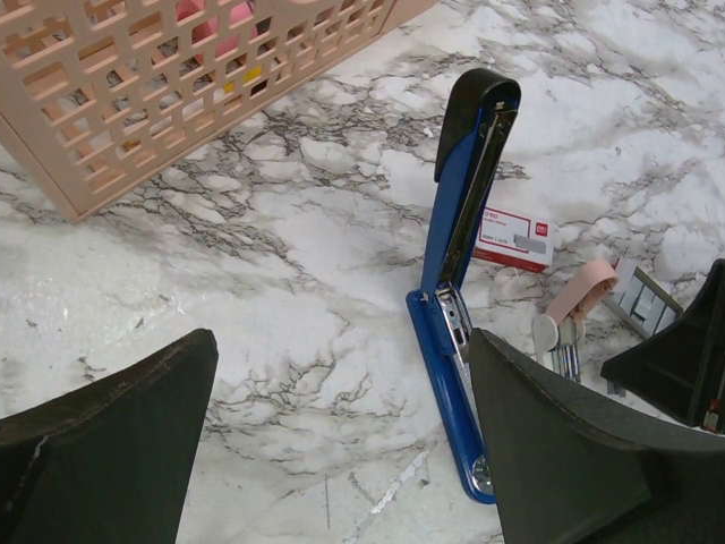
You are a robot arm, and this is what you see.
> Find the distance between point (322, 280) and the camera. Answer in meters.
In camera coordinates, point (322, 280) has a depth of 0.326 m.
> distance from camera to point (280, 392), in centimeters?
The camera is separated from point (280, 392) by 30.4 cm.
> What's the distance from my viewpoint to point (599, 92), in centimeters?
The z-distance from the camera to point (599, 92) is 43.7 cm.
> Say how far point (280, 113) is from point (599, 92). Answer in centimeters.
Point (280, 113) and point (599, 92) are 29.1 cm apart.
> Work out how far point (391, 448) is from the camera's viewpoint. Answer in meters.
Point (391, 448) is at a depth of 0.320 m.
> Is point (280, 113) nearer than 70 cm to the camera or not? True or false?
true
